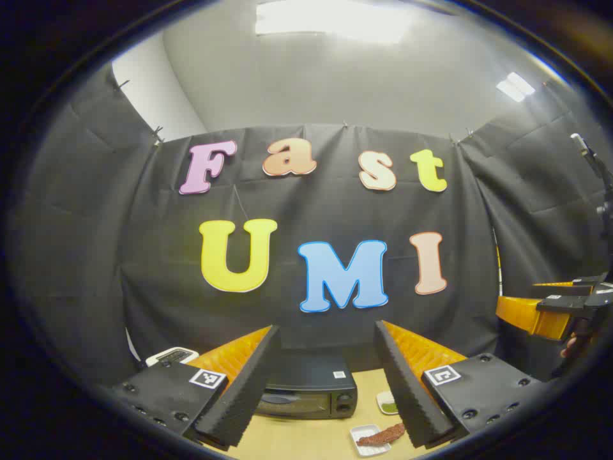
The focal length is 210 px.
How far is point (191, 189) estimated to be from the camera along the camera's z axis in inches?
35.17

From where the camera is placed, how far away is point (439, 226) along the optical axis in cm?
82.8

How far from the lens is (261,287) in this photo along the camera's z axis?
2.525 ft

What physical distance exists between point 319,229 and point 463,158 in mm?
940

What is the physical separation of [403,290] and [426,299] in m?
0.129

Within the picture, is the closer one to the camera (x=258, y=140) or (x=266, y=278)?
(x=266, y=278)

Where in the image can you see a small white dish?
(359,434)

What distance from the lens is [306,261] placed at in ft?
2.635

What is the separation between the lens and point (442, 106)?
159.1 cm

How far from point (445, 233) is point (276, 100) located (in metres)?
2.432

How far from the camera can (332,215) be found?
2.814ft

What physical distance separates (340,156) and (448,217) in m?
0.643

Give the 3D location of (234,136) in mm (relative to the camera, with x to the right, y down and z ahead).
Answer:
(-409, -586, 975)

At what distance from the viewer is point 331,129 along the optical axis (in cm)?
96.6

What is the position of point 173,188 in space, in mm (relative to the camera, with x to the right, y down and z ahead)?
(-700, -246, 887)

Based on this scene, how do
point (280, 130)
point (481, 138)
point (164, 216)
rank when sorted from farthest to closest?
1. point (280, 130)
2. point (164, 216)
3. point (481, 138)

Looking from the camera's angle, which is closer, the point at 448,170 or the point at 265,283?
the point at 265,283

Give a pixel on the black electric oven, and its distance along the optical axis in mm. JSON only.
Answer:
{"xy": [309, 390], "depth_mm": 362}

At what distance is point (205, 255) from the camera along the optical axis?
79.6 centimetres
